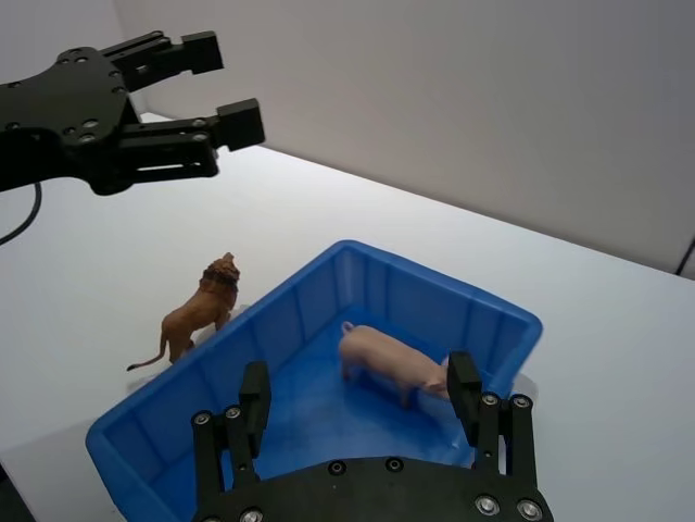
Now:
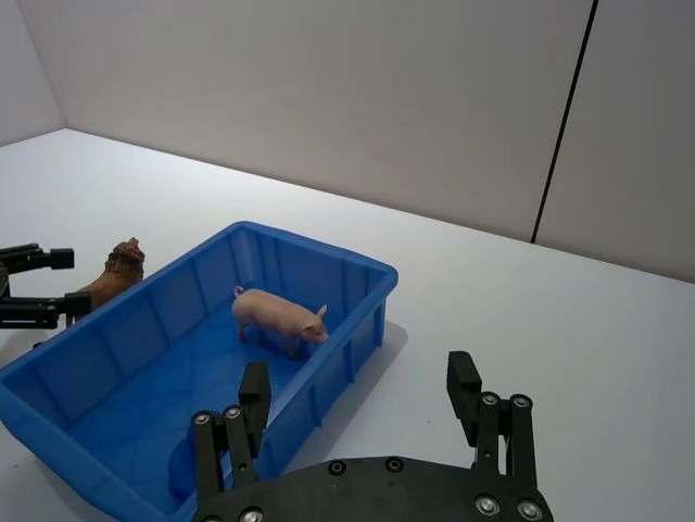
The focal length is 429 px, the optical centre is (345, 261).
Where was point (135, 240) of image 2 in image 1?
[230, 256]
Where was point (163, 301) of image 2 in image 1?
[264, 333]
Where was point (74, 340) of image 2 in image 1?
[176, 381]
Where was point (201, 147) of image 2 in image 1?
[288, 139]
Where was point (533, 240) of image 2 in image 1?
[679, 272]
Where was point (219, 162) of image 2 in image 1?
[307, 156]
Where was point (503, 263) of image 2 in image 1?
[648, 302]
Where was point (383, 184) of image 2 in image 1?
[495, 193]
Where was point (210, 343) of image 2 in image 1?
[309, 378]
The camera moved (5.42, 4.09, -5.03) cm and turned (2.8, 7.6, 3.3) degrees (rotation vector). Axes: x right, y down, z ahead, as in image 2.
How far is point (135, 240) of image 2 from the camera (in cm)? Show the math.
Match in image 1: (230, 256)
Lens distortion: small
With the camera's turn undone = (230, 256) rotated by (-2.8, -7.6, -3.3) degrees = (167, 286)
Disparity in y = 286 - 240 = 46 px
Pixels from centre = 286 - 261 = 25 px
Depth = (focal length * move down - pixels from centre * move ahead) / disparity = (429 * 4.09 - 25 * (-5.03)) / 46 = (1754.61 - (-125.75)) / 46 = 1880.36 / 46 = 40.9 cm
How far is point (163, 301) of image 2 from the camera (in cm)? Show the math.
Match in image 1: (264, 333)
Lens distortion: small
With the camera's turn undone = (264, 333) rotated by (-2.8, -7.6, -3.3) degrees = (207, 364)
Disparity in y = 364 - 301 = 63 px
Pixels from centre = 364 - 261 = 103 px
Depth = (focal length * move down - pixels from centre * move ahead) / disparity = (429 * 4.09 - 103 * (-5.03)) / 63 = (1754.61 - (-518.09)) / 63 = 2272.7 / 63 = 36.1 cm
